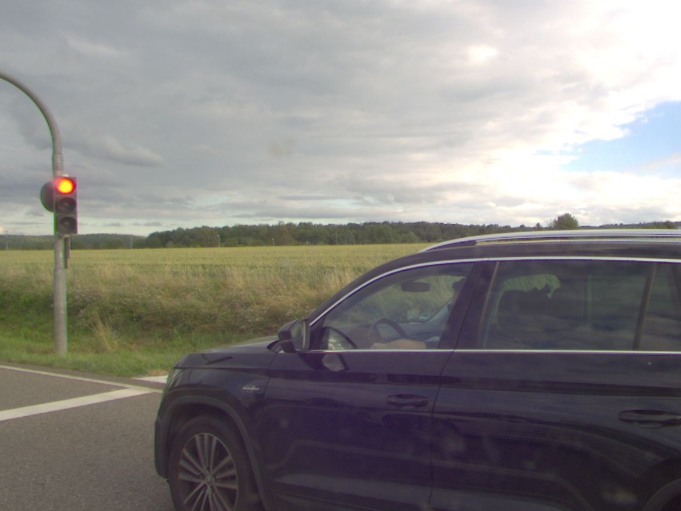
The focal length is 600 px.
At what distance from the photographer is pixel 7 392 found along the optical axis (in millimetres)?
8500

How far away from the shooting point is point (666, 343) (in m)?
2.10

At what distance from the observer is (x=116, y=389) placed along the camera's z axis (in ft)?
27.9

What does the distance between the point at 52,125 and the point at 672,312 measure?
1315 centimetres

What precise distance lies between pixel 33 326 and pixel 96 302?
2.45 metres

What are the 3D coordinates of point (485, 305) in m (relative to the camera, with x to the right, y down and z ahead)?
(0.66, 0.22, 2.64)

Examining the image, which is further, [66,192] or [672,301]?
[66,192]

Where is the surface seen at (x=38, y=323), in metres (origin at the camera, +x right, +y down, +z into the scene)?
(-8.82, 1.96, 19.28)

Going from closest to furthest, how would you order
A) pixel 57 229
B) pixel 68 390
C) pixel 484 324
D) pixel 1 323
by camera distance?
pixel 484 324 → pixel 68 390 → pixel 57 229 → pixel 1 323

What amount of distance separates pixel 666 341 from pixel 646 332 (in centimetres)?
12

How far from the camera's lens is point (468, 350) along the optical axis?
3.95 m

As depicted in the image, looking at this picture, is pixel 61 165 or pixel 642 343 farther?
pixel 61 165

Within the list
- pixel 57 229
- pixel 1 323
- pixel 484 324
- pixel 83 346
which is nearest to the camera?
pixel 484 324

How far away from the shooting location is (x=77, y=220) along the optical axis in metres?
13.0

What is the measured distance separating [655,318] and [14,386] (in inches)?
350

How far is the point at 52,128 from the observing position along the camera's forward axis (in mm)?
13102

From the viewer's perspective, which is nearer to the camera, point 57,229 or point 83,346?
point 57,229

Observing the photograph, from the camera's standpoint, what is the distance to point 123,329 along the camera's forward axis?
54.3ft

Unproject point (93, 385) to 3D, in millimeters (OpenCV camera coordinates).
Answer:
(-3357, 1738, 8857)

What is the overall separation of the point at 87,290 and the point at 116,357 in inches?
337

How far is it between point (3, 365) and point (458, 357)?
9367 millimetres

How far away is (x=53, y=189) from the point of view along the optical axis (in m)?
13.2

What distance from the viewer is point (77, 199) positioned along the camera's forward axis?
42.6 feet
